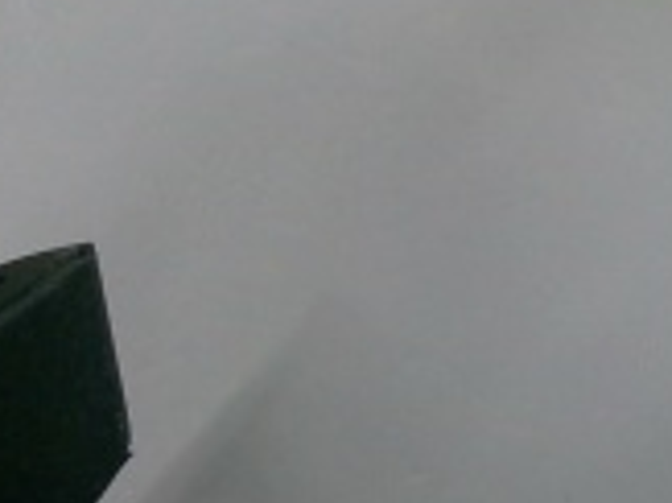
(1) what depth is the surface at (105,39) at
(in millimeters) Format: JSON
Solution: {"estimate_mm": 149}
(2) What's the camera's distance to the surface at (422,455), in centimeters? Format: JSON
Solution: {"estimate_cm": 10.9}
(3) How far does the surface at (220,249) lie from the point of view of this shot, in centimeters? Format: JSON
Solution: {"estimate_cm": 12.8}
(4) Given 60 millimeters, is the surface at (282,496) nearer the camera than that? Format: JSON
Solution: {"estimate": false}
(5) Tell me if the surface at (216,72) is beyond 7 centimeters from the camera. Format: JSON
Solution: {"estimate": true}
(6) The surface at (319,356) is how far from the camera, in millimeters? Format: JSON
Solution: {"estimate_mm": 118}
